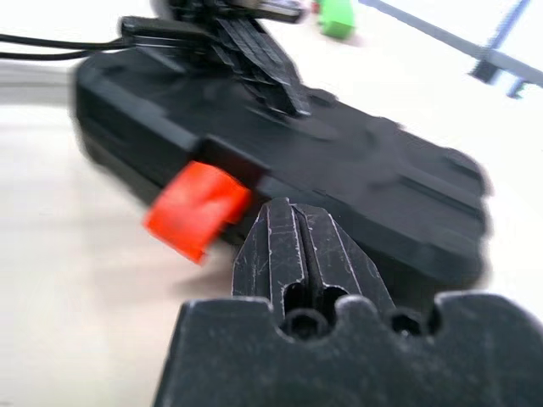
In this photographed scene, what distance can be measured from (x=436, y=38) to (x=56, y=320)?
911mm

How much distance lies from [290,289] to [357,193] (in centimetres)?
9.0

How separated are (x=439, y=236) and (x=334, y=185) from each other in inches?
1.89

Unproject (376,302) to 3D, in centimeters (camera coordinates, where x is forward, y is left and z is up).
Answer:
(6.0, -2.0, -1.8)

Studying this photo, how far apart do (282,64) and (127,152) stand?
3.94 inches

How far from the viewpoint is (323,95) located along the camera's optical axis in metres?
0.206

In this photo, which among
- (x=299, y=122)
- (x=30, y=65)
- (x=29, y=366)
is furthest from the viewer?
(x=30, y=65)

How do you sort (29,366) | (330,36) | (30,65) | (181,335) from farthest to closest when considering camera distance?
(330,36) → (30,65) → (29,366) → (181,335)

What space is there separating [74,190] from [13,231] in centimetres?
3.8

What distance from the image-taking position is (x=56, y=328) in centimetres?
13.3

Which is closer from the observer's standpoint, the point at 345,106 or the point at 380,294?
the point at 380,294

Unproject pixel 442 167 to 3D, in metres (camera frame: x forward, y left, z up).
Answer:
(0.182, -0.095, 0.019)

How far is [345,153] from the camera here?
16.5 cm

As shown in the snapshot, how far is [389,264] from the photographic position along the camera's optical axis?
131mm

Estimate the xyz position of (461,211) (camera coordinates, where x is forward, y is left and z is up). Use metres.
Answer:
(0.154, -0.090, -0.004)

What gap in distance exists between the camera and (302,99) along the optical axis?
7.15 inches

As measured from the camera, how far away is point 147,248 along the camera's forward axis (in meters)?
0.172

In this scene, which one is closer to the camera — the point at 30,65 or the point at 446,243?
the point at 446,243

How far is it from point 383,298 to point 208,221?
0.096 m

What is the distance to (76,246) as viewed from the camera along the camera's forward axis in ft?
0.533

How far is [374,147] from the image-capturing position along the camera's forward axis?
0.177m

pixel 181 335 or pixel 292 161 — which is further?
pixel 292 161

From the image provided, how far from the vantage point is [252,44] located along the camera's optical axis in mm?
197
